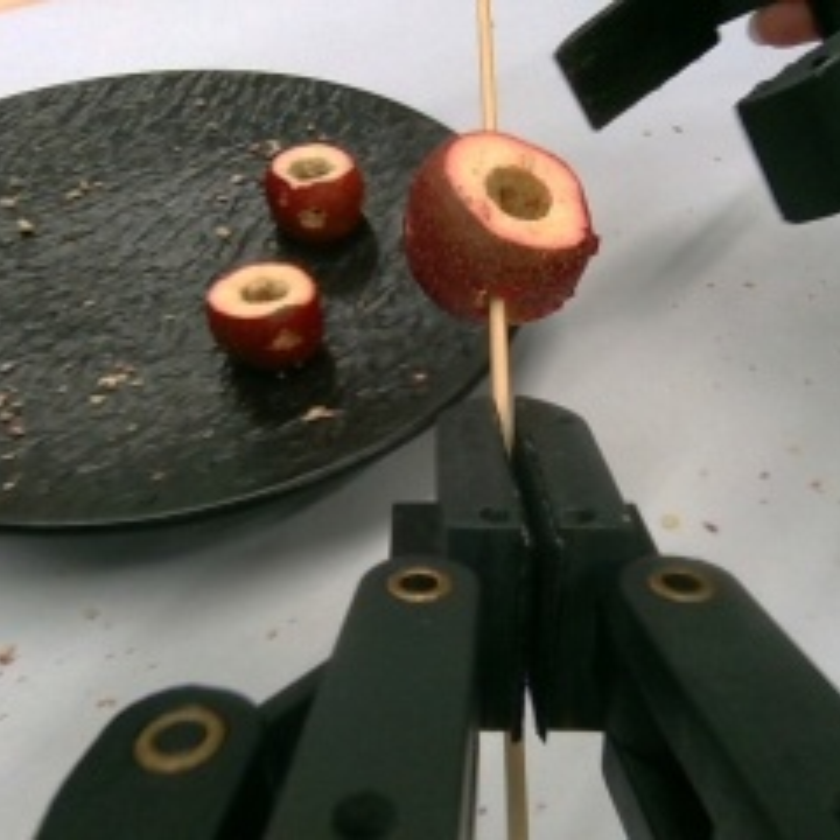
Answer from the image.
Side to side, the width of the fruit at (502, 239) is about one inch.
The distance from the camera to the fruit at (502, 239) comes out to four inches.
